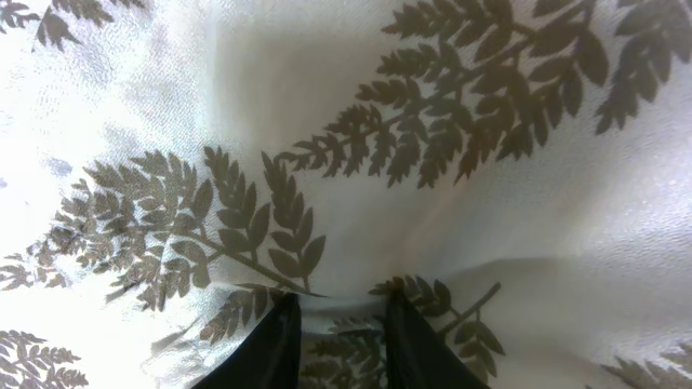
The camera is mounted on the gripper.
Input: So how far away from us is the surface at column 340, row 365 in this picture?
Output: 9.4 cm.
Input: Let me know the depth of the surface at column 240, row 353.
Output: 6.3 cm.
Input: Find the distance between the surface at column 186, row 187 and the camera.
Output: 8.7 cm.
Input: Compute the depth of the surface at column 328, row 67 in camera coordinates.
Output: 7.8 cm.
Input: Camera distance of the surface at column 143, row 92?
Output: 8.3 cm.
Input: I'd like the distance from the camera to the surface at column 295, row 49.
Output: 7.8 cm.
